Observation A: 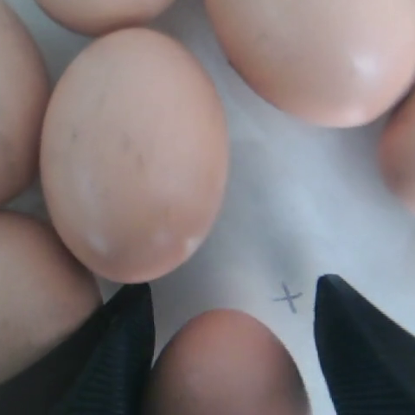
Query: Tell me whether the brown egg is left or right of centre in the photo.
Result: left
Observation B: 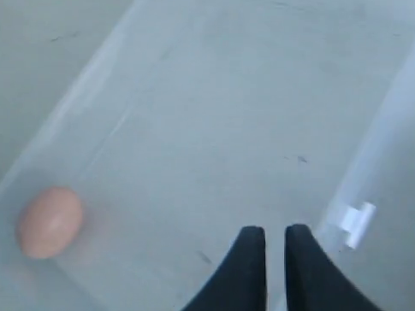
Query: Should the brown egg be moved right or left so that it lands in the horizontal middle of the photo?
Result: right
